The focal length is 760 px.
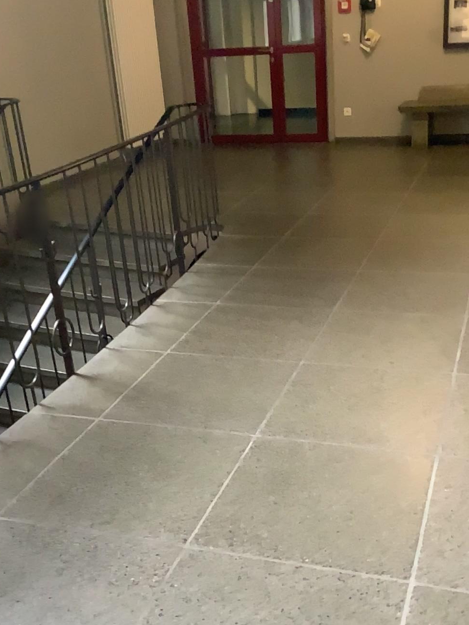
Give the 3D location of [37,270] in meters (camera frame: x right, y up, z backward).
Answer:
(-0.81, 0.17, -3.21)

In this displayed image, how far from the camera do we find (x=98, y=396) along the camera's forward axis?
3328 mm

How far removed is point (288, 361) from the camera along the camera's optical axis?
11.5ft

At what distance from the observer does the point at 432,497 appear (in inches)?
96.4

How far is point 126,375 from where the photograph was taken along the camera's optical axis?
11.5 feet

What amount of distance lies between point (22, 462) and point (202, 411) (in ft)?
2.38

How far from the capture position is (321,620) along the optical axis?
1.99m

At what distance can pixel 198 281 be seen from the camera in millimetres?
4698

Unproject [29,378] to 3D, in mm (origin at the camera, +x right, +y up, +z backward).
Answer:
(-906, -296, -3428)

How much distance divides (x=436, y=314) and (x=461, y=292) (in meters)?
0.35

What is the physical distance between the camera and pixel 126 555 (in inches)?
91.4

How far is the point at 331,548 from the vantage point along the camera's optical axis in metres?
2.26

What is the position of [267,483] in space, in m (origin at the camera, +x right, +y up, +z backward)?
(0.11, -0.59, -2.62)

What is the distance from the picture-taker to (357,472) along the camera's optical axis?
2.63 meters

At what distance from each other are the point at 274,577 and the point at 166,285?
2.75 metres
